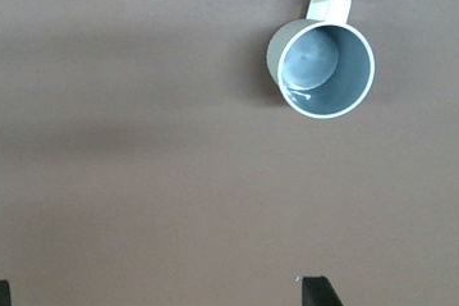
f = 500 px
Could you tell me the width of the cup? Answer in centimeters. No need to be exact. 9 cm
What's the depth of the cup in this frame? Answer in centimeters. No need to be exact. 49 cm
